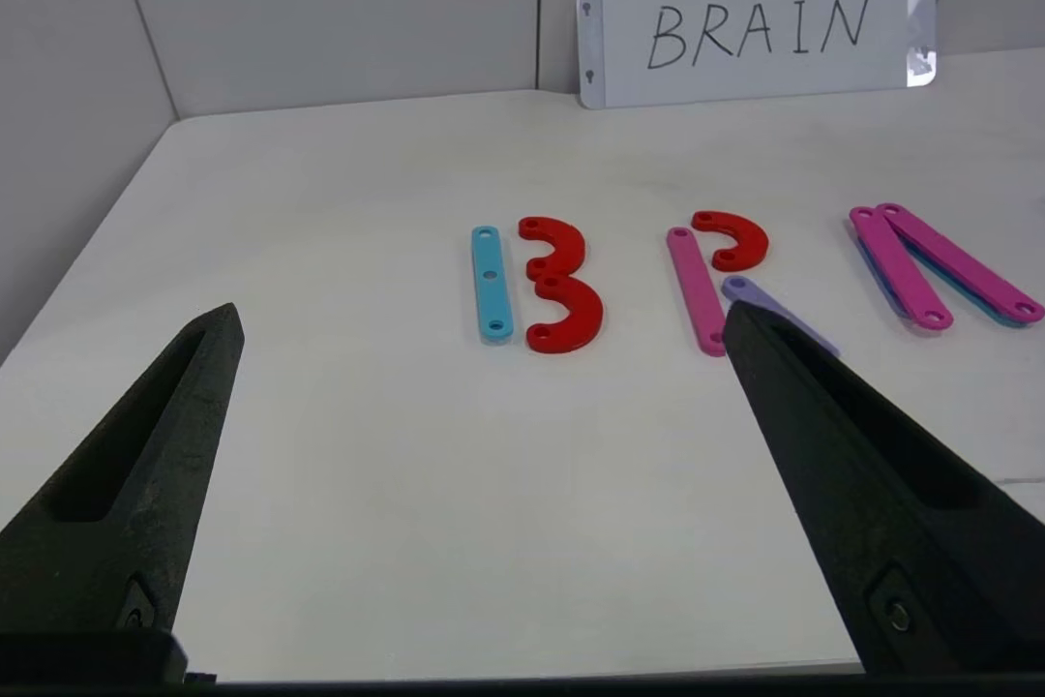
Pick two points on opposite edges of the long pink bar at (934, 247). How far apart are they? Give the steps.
Physical size ~ 11.7 cm
Edges: (879, 208), (1036, 320)
Size in the image = sqrt((1036 - 879)**2 + (320 - 208)**2) = 193 px
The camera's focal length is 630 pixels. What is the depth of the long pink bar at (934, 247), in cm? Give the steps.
Depth = focal length * physical size / size in the image = 630 * 11.7 / 193 = 38.2 cm
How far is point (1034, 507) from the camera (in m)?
0.273
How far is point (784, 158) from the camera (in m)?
0.510
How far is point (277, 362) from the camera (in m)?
0.383
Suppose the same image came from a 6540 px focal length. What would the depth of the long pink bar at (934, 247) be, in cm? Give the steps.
Depth = focal length * physical size / size in the image = 6540 * 11.7 / 193 = 396.5 cm
